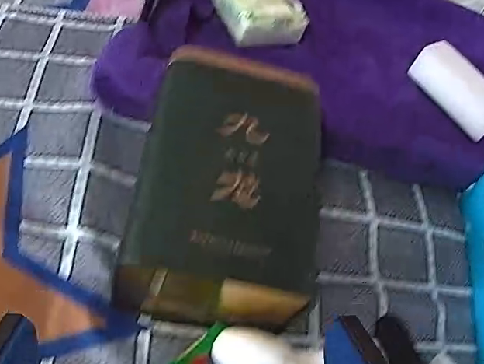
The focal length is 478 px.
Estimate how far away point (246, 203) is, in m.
0.188
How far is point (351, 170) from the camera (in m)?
0.289
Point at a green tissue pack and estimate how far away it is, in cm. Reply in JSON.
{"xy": [255, 2], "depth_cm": 30.7}
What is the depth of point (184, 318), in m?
0.217
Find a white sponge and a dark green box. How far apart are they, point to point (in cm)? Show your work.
White sponge: pixel (459, 84), depth ~ 31.6 cm
Dark green box: pixel (228, 187), depth ~ 19.0 cm
Gap in the image plane ~ 21.2 cm
Depth gap = 31.6 - 19.0 = 12.6 cm
Distance = sqrt(gap in the image plane**2 + depth gap**2) = sqrt(21.2**2 + 12.6**2) = 24.7 cm
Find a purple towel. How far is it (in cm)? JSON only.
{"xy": [352, 32], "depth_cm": 36.0}
